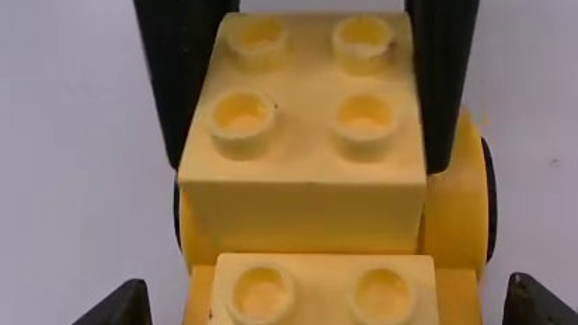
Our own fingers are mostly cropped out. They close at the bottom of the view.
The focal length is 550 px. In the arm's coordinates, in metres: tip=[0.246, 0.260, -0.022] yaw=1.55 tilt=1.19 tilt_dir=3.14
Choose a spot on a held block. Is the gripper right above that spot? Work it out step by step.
Held block: pixel (303, 109)
Where the gripper would land: (329, 310)
Offset right in the image ≈ -0.001 m
Offset up in the image ≈ 0.014 m
Image right, in the arm's axes = (cos(yaw), sin(yaw)) = (cos(1.55), sin(1.55)) = (0.021, 1.000)
Image up, in the arm's axes = (-sin(yaw), cos(yaw)) = (-1.000, 0.021)
Move = offset right * image right + offset up * image up = -0.001 * (0.021, 1.000) + 0.014 * (-1.000, 0.021) = (-0.014, -0.001) m
New position = tip + move = (0.246, 0.260) + (-0.014, -0.001) = (0.232, 0.259) m
Length of the move = sqrt((-0.014)^2 + (-0.001)^2) = 0.014 m
Lined up (within 0.02 m)? 0.014 < 0.02, so yes
